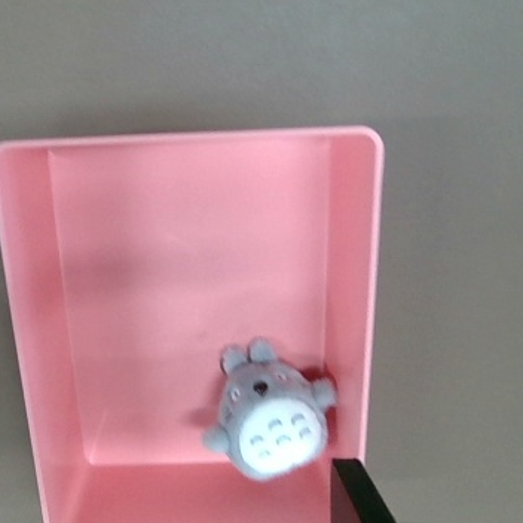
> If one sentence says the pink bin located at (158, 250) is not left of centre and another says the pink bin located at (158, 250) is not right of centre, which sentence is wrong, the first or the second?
the first
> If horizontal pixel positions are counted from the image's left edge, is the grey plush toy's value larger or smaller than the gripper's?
larger
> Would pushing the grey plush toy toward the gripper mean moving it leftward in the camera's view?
yes
